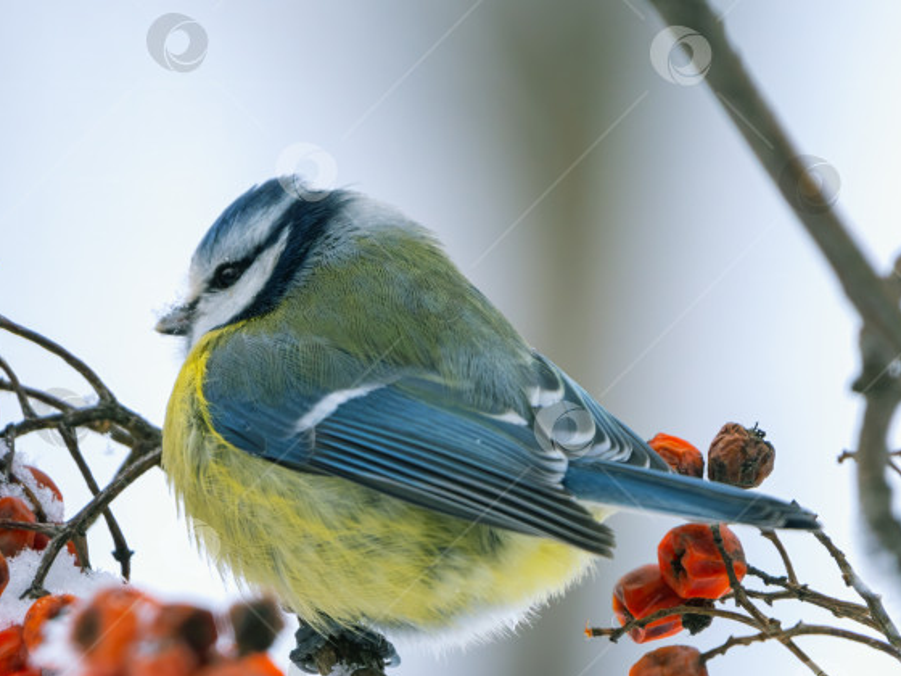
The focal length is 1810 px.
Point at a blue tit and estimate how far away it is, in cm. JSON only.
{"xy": [393, 428], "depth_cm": 28.8}
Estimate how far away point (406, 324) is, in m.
0.30
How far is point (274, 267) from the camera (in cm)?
32.4
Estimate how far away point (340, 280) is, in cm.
31.3
